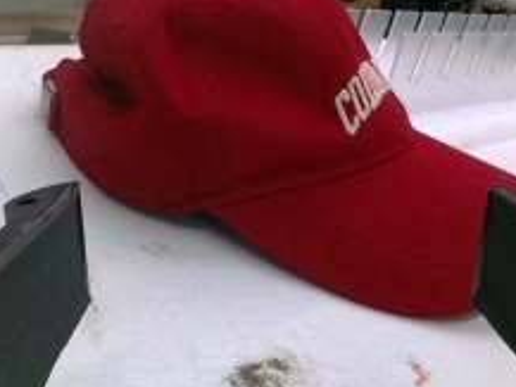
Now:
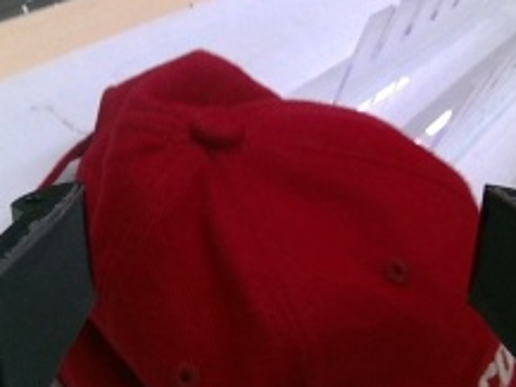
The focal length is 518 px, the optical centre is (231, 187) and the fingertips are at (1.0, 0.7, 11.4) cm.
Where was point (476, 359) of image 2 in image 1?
[331, 81]
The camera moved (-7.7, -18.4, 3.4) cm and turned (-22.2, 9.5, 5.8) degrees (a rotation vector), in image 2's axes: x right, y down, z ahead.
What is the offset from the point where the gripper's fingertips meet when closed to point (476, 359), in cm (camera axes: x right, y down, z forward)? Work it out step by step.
In image 1: (331, 81)
Lens distortion: small
Without the rotation = (331, 81) rotated by (22.2, -9.5, -5.8) degrees = (229, -162)
Disparity in y = -162 - 359 = -521 px
Pixels from centre = -162 - 187 = -349 px
Depth = (focal length * move down - pixels from centre * move ahead) / disparity = (518 * (-18.4) - (-349) * 3.4) / (-521) = (-9531.2 - (-1186.6)) / (-521) = -8344.6 / (-521) = 16.0 cm
Right of the camera: about 7.7 cm
Down from the camera: about 5.4 cm
From the fingertips = (right, down, depth) - fingertips = (7.7, 5.4, 16.0) - (1.0, 0.7, 11.4) = (6.7, 4.7, 4.6) cm
Between the fingers? no
